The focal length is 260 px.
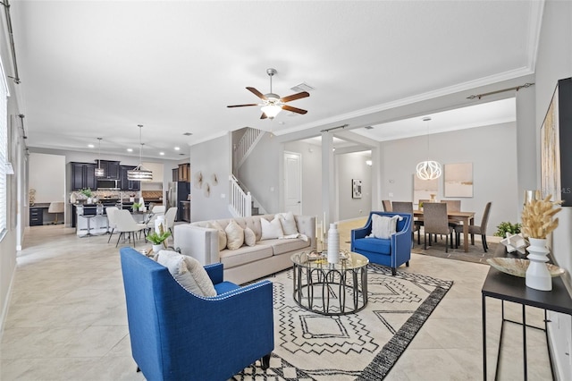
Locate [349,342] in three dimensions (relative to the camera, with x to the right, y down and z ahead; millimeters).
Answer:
(521, 1243, 2141)

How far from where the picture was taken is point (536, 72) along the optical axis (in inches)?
124

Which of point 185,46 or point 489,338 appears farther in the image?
point 185,46

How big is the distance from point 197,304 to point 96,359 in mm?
1265

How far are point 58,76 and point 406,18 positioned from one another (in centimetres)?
450

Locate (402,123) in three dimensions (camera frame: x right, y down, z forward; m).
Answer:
(2.93, -1.67, 6.60)

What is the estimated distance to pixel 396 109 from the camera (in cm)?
483

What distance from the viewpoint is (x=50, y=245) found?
6.19 meters

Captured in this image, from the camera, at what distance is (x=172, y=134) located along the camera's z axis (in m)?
7.35

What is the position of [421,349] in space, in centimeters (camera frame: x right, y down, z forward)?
(106, 124, 206)

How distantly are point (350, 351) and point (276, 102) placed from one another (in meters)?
2.85

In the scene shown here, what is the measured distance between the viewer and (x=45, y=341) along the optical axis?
222 cm

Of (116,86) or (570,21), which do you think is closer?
(570,21)

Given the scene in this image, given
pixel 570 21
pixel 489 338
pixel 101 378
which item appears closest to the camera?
pixel 570 21

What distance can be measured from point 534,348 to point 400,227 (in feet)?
7.24

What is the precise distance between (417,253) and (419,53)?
11.7 feet

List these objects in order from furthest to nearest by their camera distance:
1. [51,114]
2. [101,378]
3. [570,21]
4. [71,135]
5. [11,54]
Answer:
1. [71,135]
2. [51,114]
3. [11,54]
4. [101,378]
5. [570,21]

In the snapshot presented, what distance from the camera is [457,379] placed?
173 cm

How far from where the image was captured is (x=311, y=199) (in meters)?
8.70

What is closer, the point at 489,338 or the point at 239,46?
the point at 489,338

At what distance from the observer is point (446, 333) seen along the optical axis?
2.28 metres

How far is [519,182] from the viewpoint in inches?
139

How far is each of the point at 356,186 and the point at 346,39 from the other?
8546 millimetres
